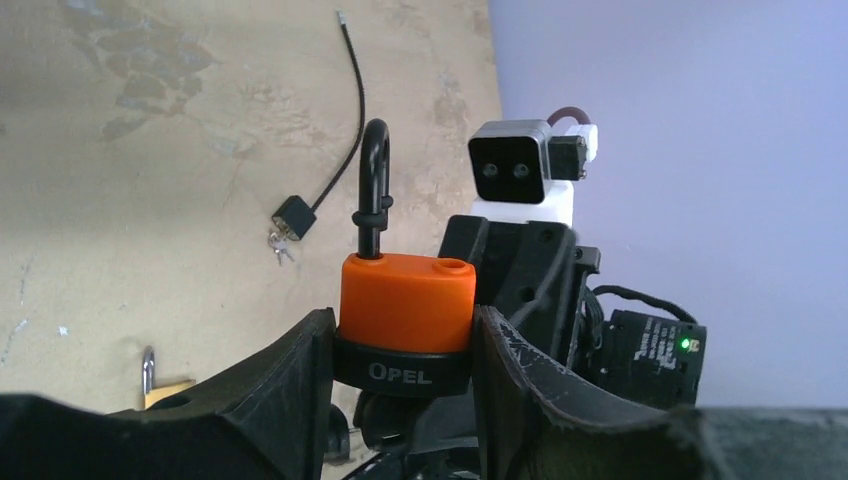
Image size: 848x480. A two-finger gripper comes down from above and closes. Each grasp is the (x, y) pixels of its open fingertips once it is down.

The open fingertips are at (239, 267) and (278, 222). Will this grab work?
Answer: No

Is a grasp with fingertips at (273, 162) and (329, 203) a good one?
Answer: No

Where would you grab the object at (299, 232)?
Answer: [[271, 197], [308, 236]]

